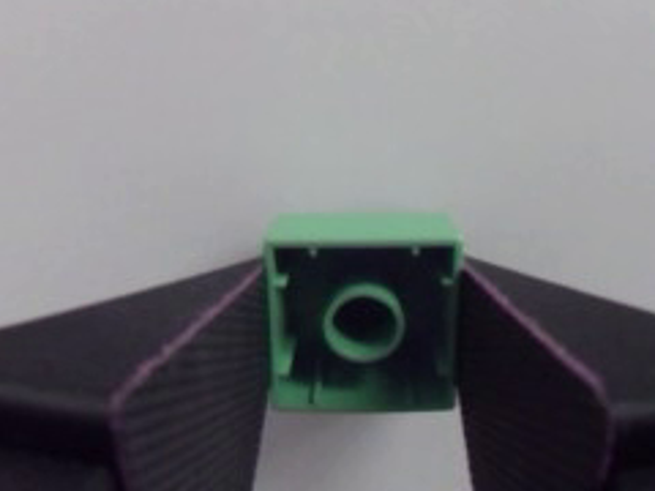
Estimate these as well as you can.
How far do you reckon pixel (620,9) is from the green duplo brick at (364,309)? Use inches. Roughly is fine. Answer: Roughly 3 in in a straight line.
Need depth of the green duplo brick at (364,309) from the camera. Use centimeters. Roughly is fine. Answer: 11 cm from the camera.
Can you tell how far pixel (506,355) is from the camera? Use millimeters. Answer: Looks like 76 mm.
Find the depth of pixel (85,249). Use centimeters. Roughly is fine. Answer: I'd say 13 cm.
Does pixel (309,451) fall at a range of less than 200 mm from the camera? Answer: Yes
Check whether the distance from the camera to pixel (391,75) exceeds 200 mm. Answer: No
